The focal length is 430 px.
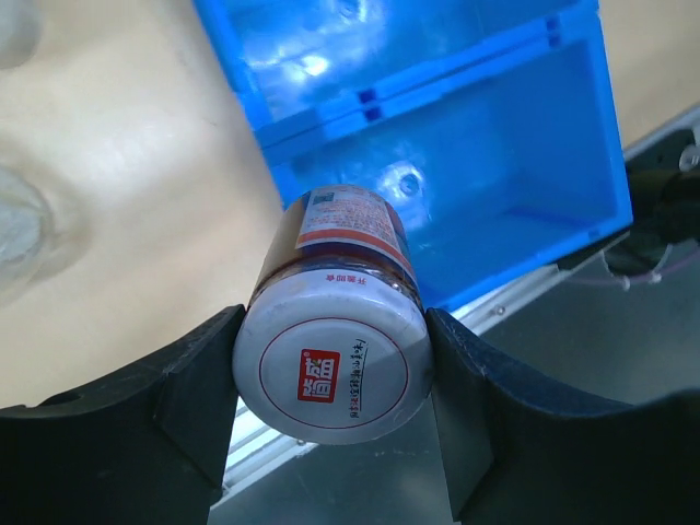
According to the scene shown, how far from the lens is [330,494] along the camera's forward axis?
0.450 meters

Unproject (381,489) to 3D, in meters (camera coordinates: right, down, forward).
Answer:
(0.031, 0.242, 0.466)

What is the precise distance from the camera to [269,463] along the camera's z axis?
422mm

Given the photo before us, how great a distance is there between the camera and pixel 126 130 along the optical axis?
0.321 m

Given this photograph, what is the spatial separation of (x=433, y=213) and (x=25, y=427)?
0.379 m

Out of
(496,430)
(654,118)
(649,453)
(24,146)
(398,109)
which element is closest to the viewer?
(649,453)

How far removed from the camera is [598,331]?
19.62 inches

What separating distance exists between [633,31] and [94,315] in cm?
56.6

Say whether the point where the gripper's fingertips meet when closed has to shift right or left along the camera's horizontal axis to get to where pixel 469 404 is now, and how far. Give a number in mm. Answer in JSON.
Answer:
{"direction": "right", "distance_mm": 30}

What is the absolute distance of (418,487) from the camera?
18.82 inches

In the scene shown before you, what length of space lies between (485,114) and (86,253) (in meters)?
0.359

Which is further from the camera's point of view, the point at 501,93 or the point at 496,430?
the point at 501,93

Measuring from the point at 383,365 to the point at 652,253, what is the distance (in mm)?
468

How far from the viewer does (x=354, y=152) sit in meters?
0.371

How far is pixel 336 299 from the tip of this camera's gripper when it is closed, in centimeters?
3.7

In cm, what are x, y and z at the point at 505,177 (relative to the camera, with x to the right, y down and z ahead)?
(14.8, -8.8, 41.4)

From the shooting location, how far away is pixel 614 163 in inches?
12.26

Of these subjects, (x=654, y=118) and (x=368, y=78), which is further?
(x=654, y=118)

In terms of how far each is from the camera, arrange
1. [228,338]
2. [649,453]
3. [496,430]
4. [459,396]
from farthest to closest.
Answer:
1. [228,338]
2. [459,396]
3. [496,430]
4. [649,453]

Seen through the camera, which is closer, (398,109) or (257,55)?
(398,109)

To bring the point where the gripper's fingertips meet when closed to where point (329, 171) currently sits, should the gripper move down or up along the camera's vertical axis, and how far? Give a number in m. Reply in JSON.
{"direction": "up", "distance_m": 0.100}

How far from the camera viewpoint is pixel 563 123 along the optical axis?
0.330 m

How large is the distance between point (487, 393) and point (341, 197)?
11.2 centimetres

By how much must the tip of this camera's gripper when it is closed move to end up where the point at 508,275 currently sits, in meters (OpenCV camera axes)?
(0.118, -0.012, 0.161)

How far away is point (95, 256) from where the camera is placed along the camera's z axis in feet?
1.102

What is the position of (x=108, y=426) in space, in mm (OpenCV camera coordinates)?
(-39, 25, 67)

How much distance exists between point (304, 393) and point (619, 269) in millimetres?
476
